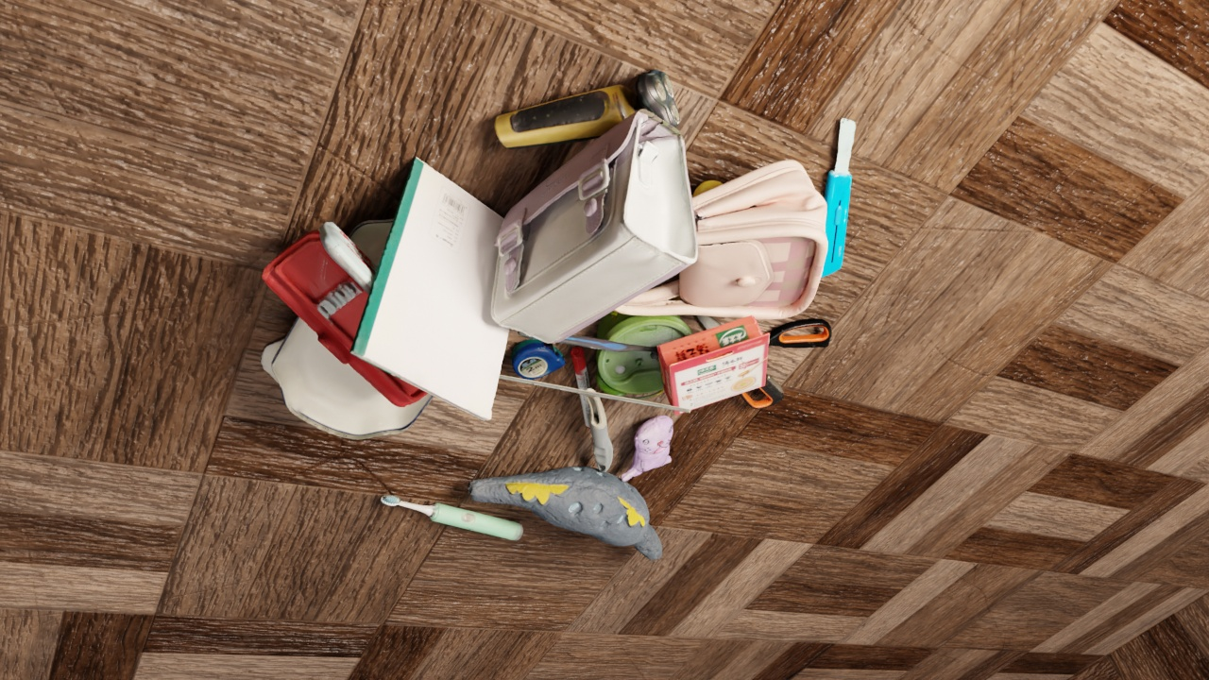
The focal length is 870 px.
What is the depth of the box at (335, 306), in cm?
81.6
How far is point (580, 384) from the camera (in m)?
1.076
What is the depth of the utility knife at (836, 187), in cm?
95.2
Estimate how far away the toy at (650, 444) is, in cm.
117.4
